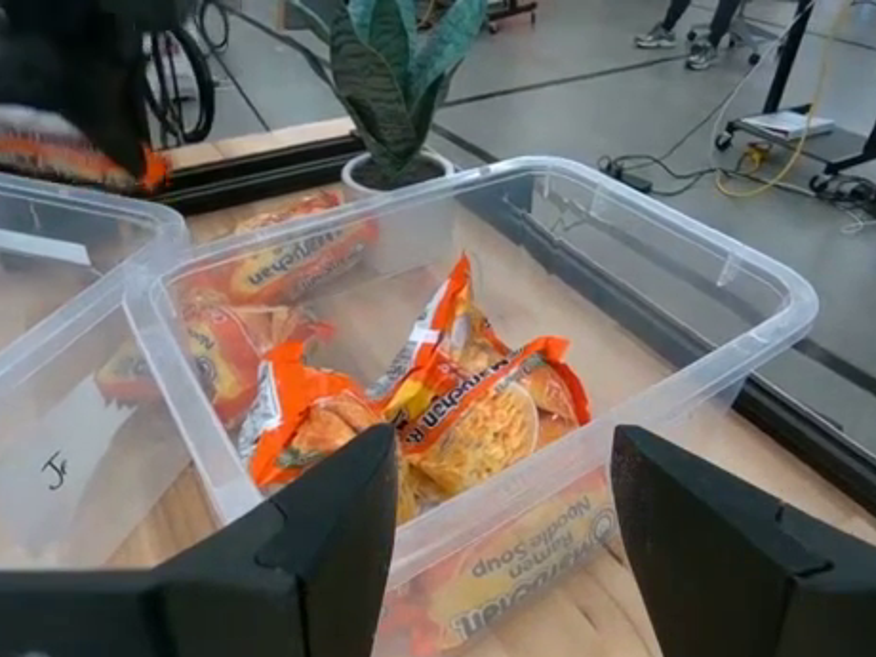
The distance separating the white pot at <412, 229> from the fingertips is 268 mm.
